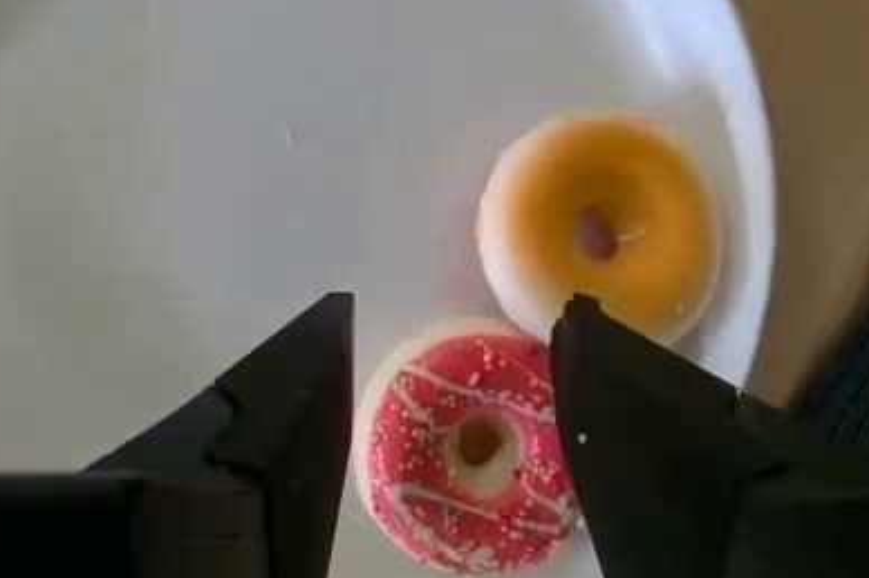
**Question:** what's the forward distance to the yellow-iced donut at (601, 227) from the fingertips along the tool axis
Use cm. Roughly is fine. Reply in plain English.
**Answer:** 4 centimetres in the pointing direction.

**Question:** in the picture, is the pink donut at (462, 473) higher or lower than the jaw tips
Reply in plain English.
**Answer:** In the picture, the pink donut at (462, 473) appears lower than the jaw tips.

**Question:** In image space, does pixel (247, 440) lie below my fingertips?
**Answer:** Yes.

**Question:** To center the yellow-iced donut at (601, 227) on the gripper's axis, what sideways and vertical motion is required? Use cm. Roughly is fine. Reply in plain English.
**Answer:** 3 centimetres to the right and 0 centimetres up in the gripper's own frame.

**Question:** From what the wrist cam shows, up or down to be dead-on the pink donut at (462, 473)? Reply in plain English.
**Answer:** Move down in the image.

